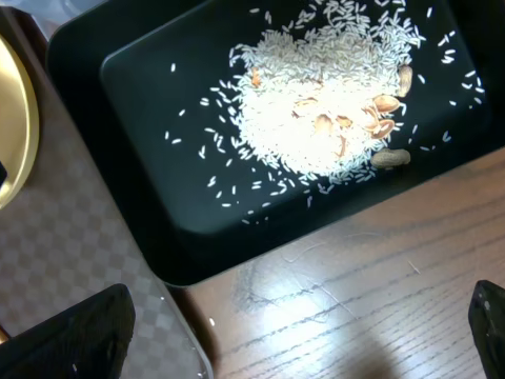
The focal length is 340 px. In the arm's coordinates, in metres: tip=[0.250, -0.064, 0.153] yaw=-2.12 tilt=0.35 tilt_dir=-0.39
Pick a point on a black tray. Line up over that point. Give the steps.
Black tray: at (196, 241)
Going straight down, the gripper lands at: (307, 219)
Error right in the picture ≈ -0.087 m
Error up in the picture ≈ -0.022 m
Picture right, in the arm's axes = (cos(yaw), sin(yaw)) = (cos(-2.12), sin(-2.12)) = (-0.522, -0.853)
Picture up, in the arm's axes = (-sin(yaw), cos(yaw)) = (0.853, -0.522)
Move = error right × picture right + error up × picture up = -0.087 × (-0.522, -0.853) + (-0.022) × (0.853, -0.522) = (0.027, 0.086) m
Target = tip + move = (0.250, -0.064) + (0.027, 0.086) = (0.277, 0.022) m
Length of the move = √(0.027² + 0.086²) = 0.090 m
Lined up before moving (within 0.02 m)? 0.090 ≥ 0.02, so no
